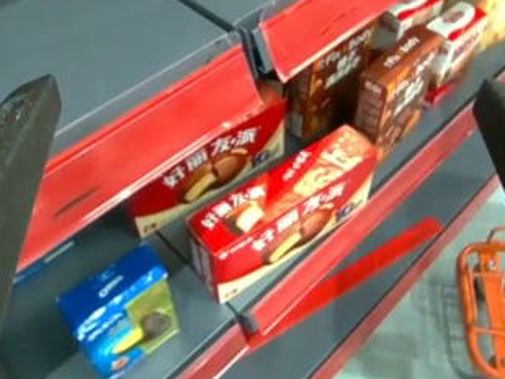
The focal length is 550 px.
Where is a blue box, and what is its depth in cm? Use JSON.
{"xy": [118, 307], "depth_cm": 48.6}
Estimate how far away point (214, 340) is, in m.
0.581
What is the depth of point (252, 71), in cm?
31.5
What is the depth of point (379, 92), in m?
0.622
